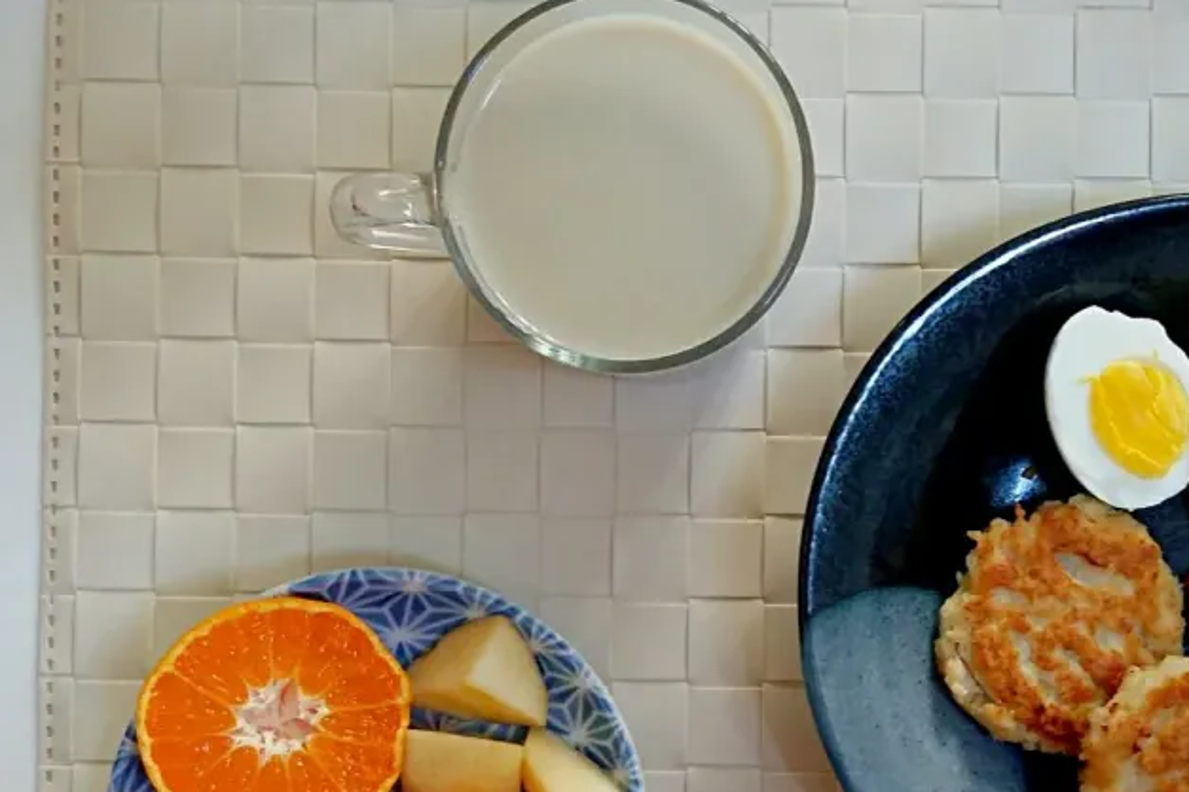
**How far is the dark blue ceramic plate seen at [998, 459] from the glass mug seen at [607, 180]? Answer in a sentence.**
The distance separating the dark blue ceramic plate seen at [998, 459] and the glass mug seen at [607, 180] is roughly 13.1 centimeters.

**How far away does the glass mug sit from the point where this was shot? Answer in a sentence.**
Looking through the camera, the glass mug is about 56.0 centimeters away.

**Is the camera more than 30 centimeters away from the second fried potato cake seen at [1055, 620]? Answer yes or no.**
Yes.

**From the camera, how far is the spot at pixel [619, 201]? Answer in a sentence.**
The camera sees the spot at pixel [619, 201] at a depth of 56.0 centimeters.

